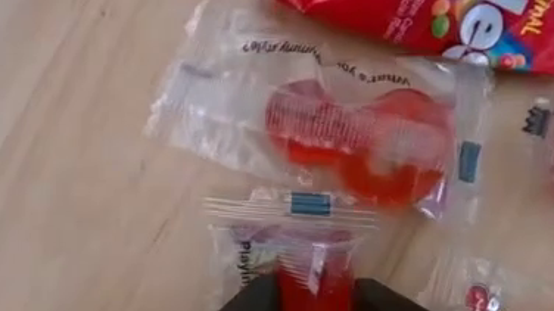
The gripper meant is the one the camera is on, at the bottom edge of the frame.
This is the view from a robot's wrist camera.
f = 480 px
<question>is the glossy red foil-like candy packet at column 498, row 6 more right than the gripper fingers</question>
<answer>yes</answer>
